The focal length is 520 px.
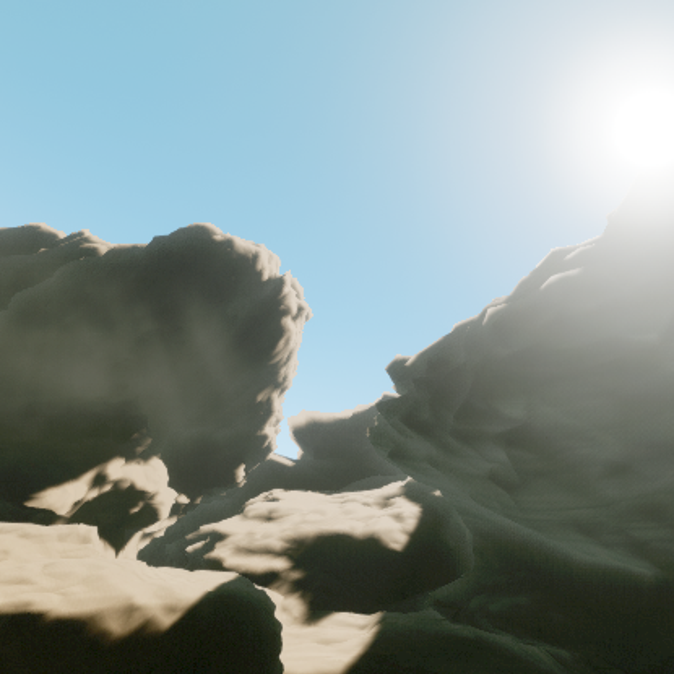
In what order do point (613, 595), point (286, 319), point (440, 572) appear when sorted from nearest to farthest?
point (613, 595)
point (440, 572)
point (286, 319)

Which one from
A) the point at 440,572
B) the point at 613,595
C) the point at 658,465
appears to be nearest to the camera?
the point at 658,465

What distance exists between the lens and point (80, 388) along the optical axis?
32.8 meters

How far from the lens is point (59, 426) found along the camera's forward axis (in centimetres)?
2943

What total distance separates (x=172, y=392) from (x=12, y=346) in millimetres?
10618

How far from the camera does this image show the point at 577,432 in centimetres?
1127

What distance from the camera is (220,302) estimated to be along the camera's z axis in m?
40.3

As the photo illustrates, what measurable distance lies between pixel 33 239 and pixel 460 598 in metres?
52.2

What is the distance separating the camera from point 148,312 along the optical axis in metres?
35.5

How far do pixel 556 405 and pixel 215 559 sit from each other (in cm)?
2619

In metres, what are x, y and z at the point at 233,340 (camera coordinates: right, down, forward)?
(-8.24, 0.45, 40.81)

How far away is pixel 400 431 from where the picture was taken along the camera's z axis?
14287 mm

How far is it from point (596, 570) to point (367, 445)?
4977cm

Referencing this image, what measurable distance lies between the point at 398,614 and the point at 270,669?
667 inches

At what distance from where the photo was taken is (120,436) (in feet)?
99.7

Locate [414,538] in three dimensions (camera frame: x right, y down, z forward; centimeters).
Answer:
(487, 1280, 3171)

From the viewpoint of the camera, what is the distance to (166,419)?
3834 centimetres

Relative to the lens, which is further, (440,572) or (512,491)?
(440,572)

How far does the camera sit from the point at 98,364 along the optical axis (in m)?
34.1

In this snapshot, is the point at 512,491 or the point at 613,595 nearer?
the point at 512,491

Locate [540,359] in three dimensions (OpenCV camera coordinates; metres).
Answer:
(3.80, 0.48, 9.90)

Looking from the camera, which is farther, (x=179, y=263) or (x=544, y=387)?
(x=179, y=263)

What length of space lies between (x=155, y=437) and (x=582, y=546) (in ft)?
90.1
